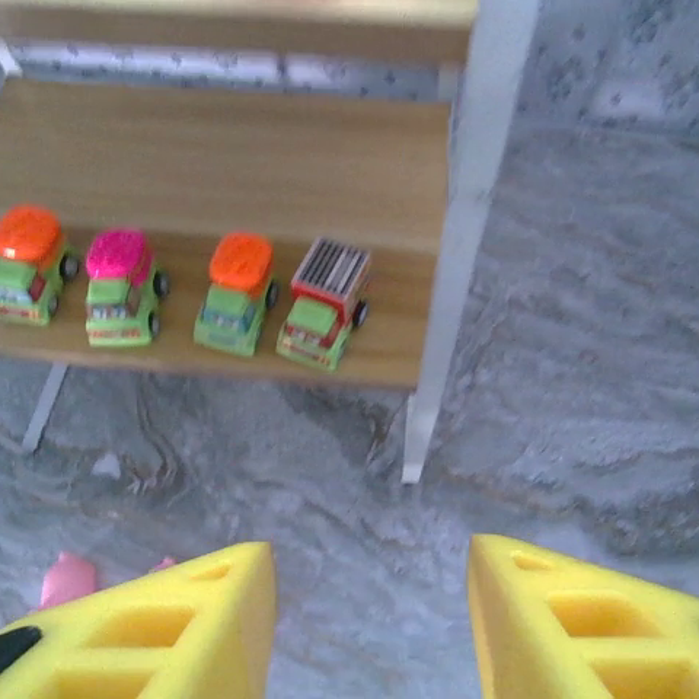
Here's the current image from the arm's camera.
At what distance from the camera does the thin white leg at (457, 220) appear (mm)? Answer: 161 mm.
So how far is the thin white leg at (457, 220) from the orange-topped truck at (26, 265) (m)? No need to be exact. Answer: 0.21 m.
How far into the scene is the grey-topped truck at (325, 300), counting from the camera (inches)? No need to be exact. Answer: 10 in.
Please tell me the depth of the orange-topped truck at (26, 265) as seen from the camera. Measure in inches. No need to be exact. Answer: 10 in.
